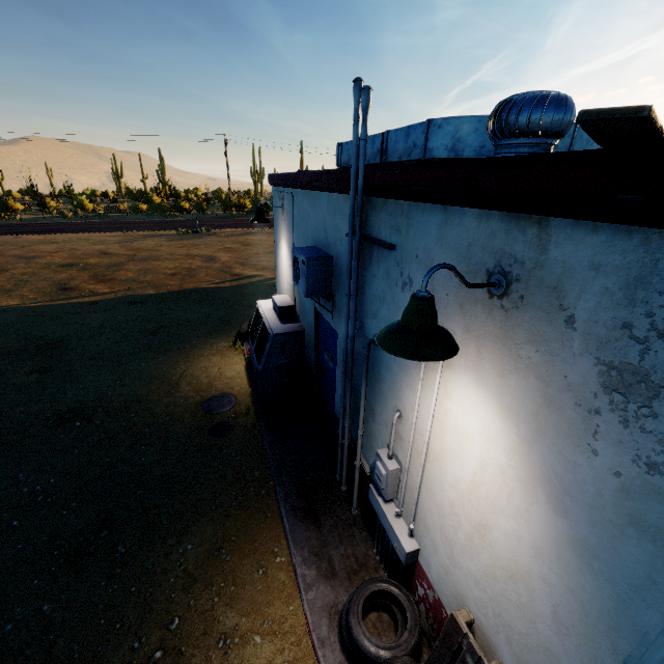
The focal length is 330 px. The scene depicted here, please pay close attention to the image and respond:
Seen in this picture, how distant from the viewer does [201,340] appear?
31.8 feet

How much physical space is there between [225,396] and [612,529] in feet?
21.8

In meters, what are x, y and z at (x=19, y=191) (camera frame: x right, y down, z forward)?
(-67.84, -30.49, 72.00)

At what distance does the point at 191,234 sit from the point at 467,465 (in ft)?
92.3

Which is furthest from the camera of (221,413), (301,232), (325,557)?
(221,413)

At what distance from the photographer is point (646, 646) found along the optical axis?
1.39 meters

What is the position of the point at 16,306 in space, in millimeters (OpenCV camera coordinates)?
(-11679, -940, 12273)

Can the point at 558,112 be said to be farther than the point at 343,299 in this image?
No

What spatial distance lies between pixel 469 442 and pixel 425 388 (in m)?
0.56

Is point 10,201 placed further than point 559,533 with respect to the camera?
Yes

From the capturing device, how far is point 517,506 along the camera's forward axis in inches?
77.5

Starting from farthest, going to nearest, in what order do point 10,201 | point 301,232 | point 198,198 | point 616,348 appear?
point 198,198, point 10,201, point 301,232, point 616,348

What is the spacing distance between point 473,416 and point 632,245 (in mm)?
1328

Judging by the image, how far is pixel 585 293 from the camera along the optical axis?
1.47 m

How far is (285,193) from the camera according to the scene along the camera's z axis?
22.1ft

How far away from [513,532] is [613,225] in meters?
1.79

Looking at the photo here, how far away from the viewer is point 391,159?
469 centimetres

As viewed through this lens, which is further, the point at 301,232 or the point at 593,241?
the point at 301,232

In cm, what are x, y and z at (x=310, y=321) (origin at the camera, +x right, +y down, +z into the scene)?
(-38, -20, 600)

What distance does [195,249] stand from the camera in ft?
71.6

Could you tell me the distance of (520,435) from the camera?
1888 mm

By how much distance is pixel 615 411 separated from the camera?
1405 millimetres

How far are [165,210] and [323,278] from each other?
40819 millimetres
